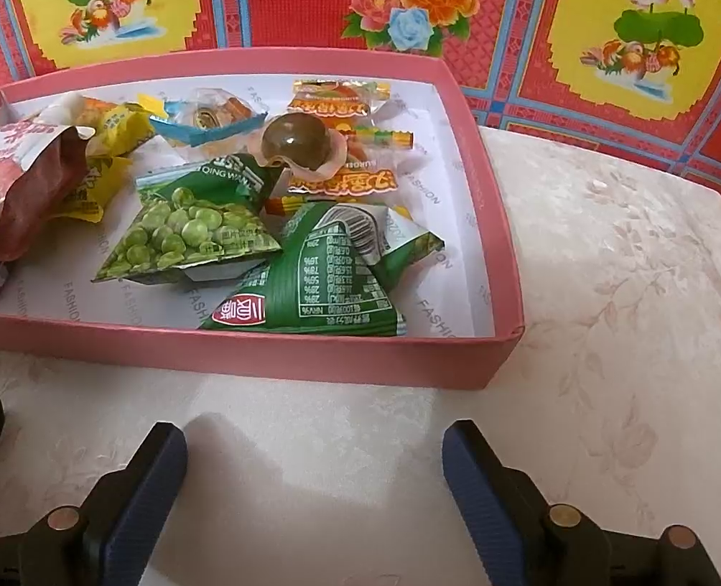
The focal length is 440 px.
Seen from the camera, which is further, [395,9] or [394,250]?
[395,9]

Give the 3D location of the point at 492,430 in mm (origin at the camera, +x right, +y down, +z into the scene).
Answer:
(41, 41, 126)

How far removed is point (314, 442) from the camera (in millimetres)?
120

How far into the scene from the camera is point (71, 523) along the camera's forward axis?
0.196 feet

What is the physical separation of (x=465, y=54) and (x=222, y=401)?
20.5 centimetres

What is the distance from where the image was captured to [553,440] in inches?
4.94

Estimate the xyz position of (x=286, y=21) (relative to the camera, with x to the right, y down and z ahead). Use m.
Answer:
(-0.035, -0.141, 0.194)

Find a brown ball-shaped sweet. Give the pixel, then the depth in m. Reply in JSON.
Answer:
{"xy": [294, 141], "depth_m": 0.147}

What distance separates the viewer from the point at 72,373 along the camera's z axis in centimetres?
12.3

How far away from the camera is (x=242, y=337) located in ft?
0.339

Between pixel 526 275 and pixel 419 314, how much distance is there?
5.2 centimetres

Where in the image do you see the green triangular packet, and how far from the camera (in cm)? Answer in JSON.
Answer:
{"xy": [323, 281], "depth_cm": 11.2}

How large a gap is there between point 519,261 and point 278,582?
0.470ft

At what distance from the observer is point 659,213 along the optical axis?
20.0 cm

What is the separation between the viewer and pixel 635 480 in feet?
0.383

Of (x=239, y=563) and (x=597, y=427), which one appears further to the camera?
(x=597, y=427)

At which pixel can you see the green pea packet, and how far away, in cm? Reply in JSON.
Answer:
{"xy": [190, 230], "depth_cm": 11.8}

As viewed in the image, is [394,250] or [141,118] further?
[141,118]

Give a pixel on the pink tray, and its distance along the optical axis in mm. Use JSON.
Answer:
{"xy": [187, 352], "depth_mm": 113}

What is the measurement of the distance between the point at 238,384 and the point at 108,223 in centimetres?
9.6

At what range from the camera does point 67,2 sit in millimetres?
166
